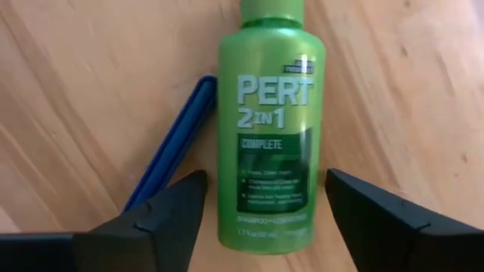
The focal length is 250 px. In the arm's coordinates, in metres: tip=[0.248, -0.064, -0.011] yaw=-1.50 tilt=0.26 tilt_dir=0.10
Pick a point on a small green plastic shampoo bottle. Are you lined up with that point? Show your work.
Small green plastic shampoo bottle: at (270, 122)
Spot straight below the gripper: (270, 177)
Gap right in the picture ≈ -0.002 m
Gap up in the picture ≈ 0.025 m
Picture right, in the arm's axes = (cos(yaw), sin(yaw)) = (cos(-1.50), sin(-1.50)) = (0.071, -0.997)
Picture up, in the arm's axes = (-sin(yaw), cos(yaw)) = (0.997, 0.071)
Move = gap right × picture right + gap up × picture up = -0.002 × (0.071, -0.997) + 0.025 × (0.997, 0.071) = (0.025, 0.004) m
New position = tip + move = (0.248, -0.064) + (0.025, 0.004) = (0.273, -0.060) m
Length of the move = √(0.025² + 0.004²) = 0.025 m
Lined up (within 0.02 m)? 0.025 ≥ 0.02, so no
